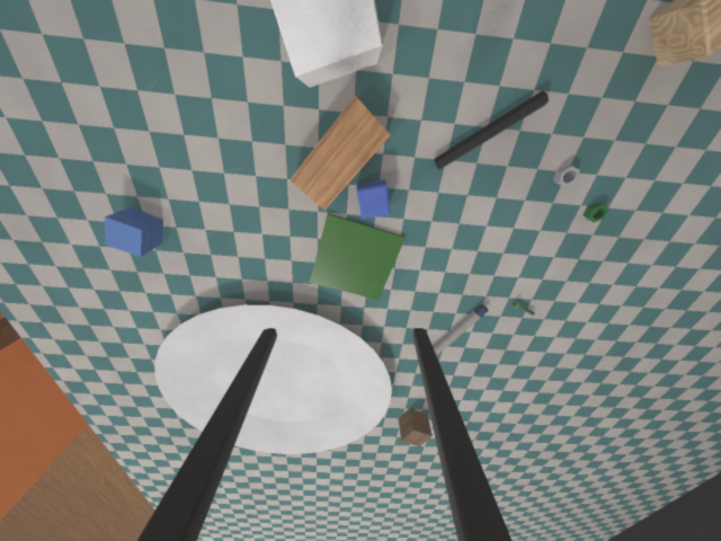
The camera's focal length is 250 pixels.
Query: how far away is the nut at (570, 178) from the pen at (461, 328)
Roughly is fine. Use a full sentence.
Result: The pen at (461, 328) and the nut at (570, 178) sit about 15 centimeters from each other.
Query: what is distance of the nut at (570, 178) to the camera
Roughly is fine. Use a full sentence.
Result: The distance from the camera to the nut at (570, 178) is 19 centimeters.
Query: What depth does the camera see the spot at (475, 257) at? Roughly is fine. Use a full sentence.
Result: Seen from the camera, the spot at (475, 257) lies at a depth of 23 centimeters.
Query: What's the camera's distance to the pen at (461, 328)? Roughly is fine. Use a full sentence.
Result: The distance between the lens and the pen at (461, 328) is 26 centimeters.
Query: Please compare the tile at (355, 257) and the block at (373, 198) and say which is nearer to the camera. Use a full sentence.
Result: In this photo, of the tile at (355, 257) and the block at (373, 198), the one closer to the camera is the block.
